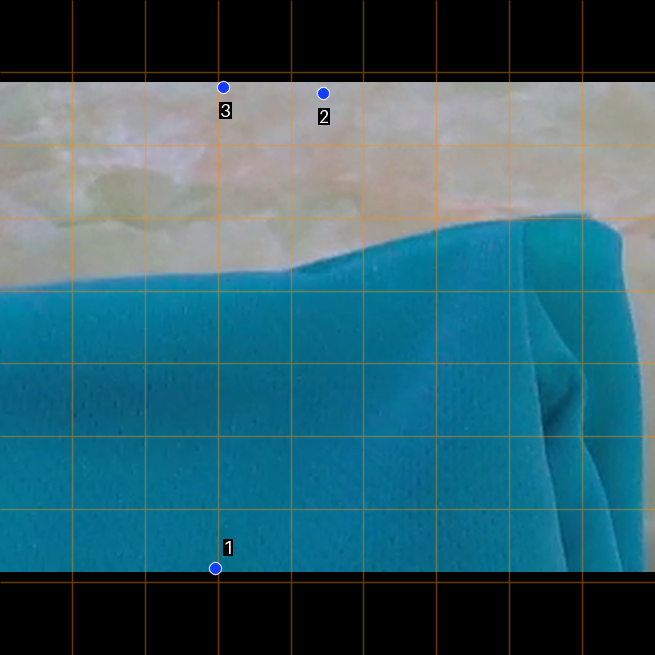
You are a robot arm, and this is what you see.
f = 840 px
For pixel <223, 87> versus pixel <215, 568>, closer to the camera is pixel <215, 568>.
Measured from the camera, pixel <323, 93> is 28 cm away.
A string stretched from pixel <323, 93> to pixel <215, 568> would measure 20 cm.
